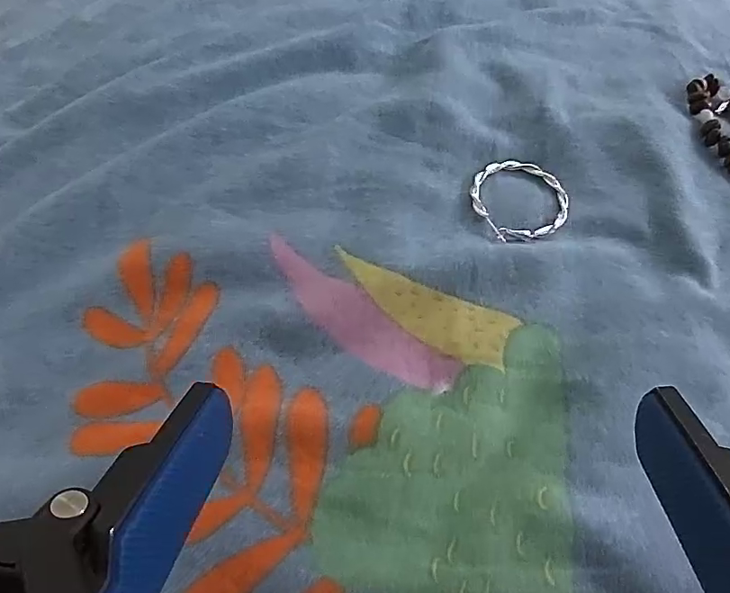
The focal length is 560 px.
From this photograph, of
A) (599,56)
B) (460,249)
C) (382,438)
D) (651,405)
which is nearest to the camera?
(651,405)

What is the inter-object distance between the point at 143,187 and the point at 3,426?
0.112 m

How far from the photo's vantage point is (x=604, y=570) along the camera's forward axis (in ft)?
0.465

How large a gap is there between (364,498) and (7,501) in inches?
5.09

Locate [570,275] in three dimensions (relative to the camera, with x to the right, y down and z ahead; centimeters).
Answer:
(7.4, -0.7, 19.0)

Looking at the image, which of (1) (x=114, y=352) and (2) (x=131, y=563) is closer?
(2) (x=131, y=563)

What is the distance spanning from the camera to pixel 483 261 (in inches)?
7.63

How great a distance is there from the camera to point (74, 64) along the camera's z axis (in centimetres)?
26.6

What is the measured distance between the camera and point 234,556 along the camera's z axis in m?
0.150

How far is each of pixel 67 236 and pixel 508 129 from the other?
7.58 inches

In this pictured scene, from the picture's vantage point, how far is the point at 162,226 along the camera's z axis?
8.09 inches

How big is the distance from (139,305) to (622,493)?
0.577ft

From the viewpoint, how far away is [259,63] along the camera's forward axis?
9.78 inches

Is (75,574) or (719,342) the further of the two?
(719,342)

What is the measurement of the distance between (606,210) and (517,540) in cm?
13.0

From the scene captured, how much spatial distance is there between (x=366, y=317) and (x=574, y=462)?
0.272 ft

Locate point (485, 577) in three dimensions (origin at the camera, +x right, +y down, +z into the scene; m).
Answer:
(0.032, 0.082, 0.143)

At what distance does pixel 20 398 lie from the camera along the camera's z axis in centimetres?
17.8

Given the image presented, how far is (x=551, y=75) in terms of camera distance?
0.785 feet

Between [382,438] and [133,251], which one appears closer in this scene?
[382,438]

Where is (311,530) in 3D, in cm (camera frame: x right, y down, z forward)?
(-1.7, 6.9, 15.3)

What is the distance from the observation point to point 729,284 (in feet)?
0.607

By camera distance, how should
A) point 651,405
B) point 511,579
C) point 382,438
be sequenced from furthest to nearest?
point 382,438
point 511,579
point 651,405
